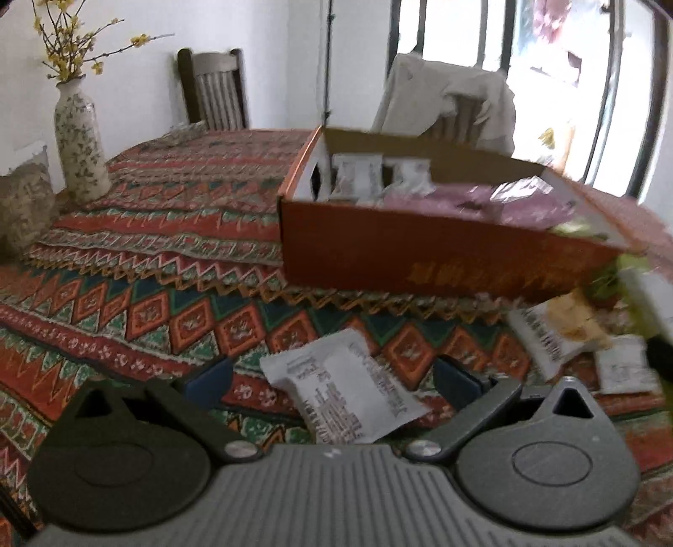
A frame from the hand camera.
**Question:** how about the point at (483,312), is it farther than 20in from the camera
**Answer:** no

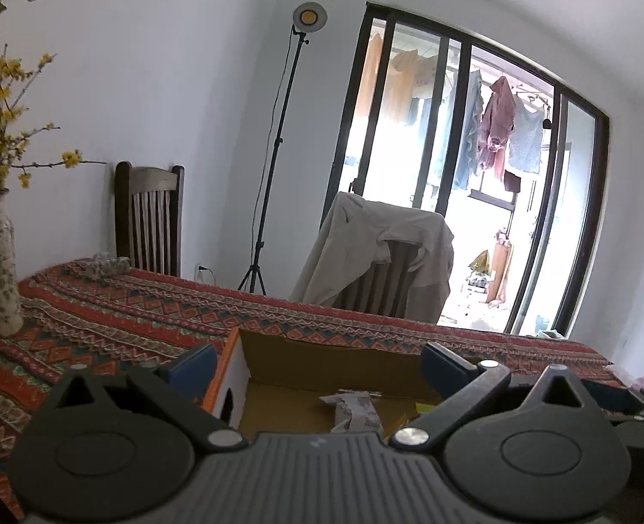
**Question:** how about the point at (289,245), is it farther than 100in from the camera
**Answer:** no

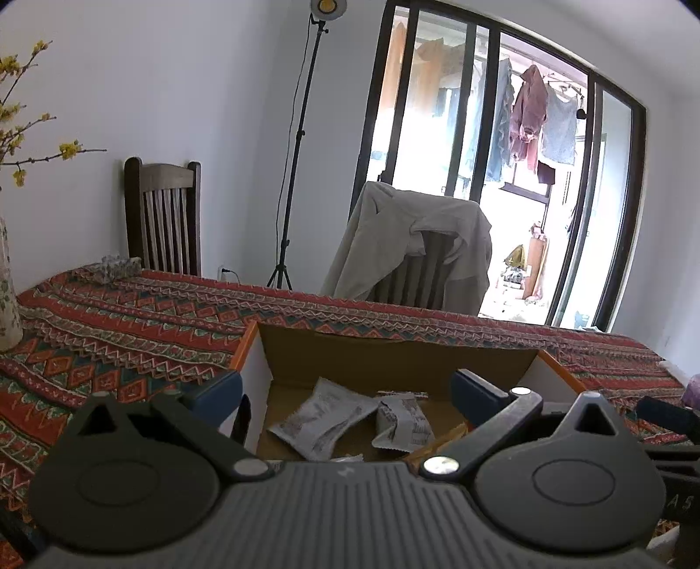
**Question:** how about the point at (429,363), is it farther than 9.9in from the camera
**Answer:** yes

